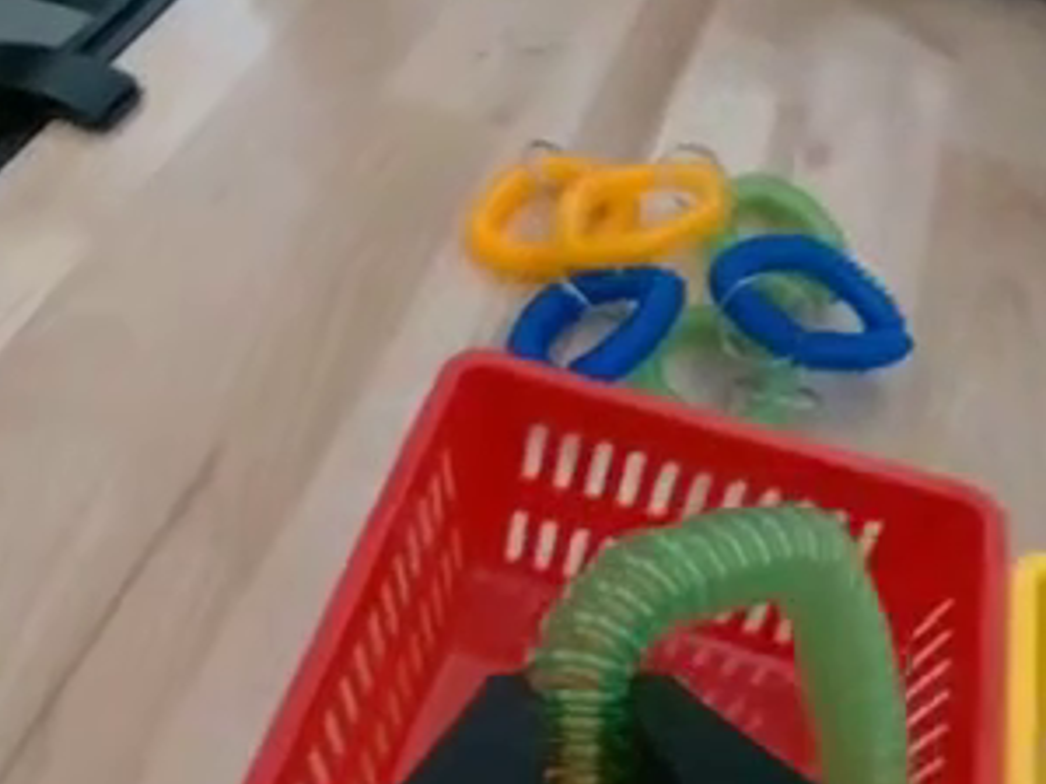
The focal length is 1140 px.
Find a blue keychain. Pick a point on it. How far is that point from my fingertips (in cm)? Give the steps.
Where the fingertips would meet: at (579, 725), depth ≈ 10.9 cm
Blue keychain: at (781, 253), depth ≈ 30.6 cm
Ahead = object depth - fingertip depth = 30.6 - 10.9 = 19.7 cm
Right of the fingertips ≈ 7.4 cm
Down from the fingertips ≈ -9.4 cm
Straight-line distance = √(ahead² + right² + down²) = √(19.7² + 7.4² + (-9.4)²) = 23.0 cm
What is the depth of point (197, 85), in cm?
36.9
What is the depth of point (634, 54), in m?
0.400
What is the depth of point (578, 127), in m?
0.371
